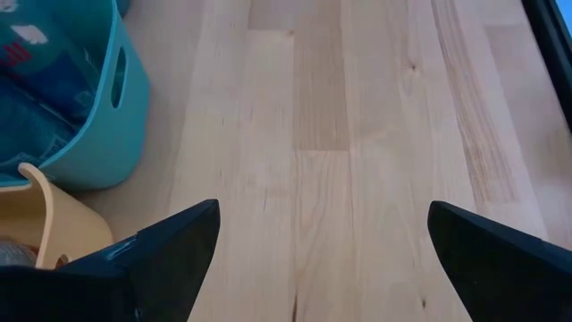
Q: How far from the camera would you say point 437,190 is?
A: 22.5 cm
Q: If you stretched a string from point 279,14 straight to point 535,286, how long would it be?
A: 30.0 cm
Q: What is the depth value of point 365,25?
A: 28.8 cm
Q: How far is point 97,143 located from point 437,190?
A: 23.9 cm
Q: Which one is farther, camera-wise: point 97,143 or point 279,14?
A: point 279,14
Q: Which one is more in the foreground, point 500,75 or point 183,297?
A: point 183,297
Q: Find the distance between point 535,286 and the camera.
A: 6.2 cm
